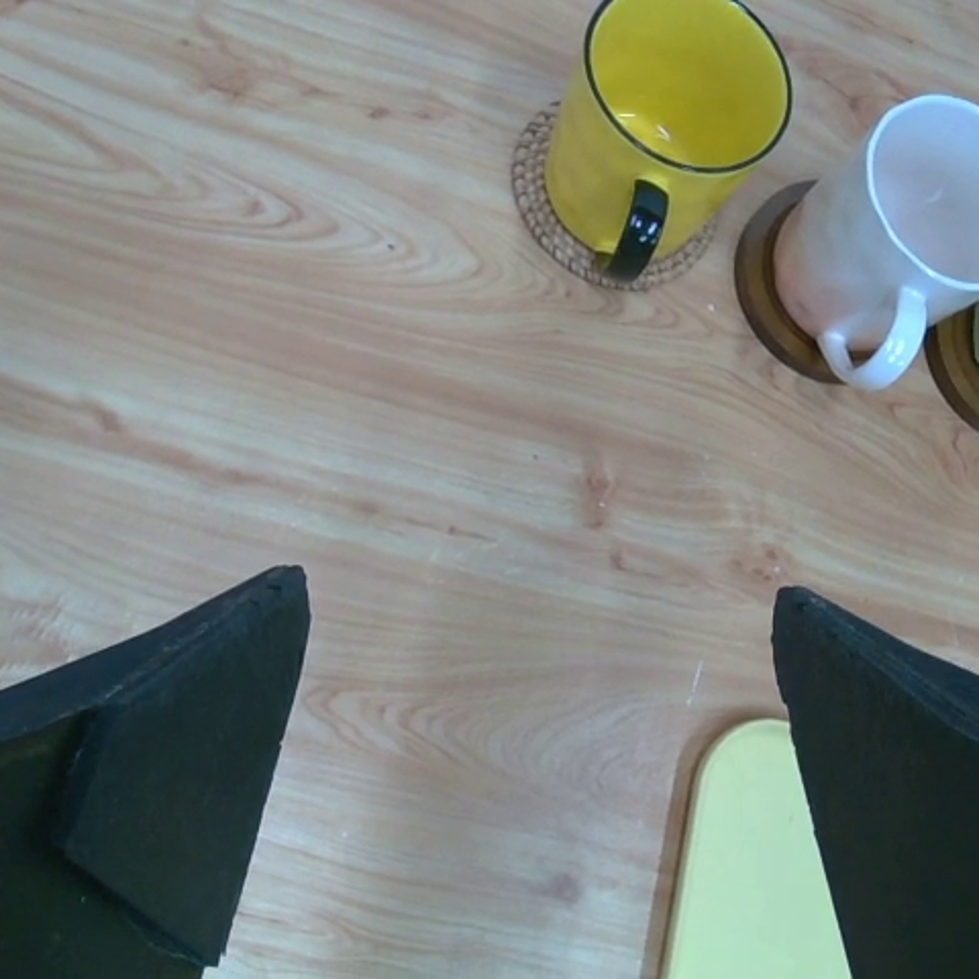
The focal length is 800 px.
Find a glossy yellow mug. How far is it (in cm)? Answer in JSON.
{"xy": [676, 102], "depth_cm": 38.0}
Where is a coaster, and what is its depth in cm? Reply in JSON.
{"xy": [553, 235], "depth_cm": 38.4}
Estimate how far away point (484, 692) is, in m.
0.340
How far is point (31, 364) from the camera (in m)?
0.321
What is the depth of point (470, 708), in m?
0.337
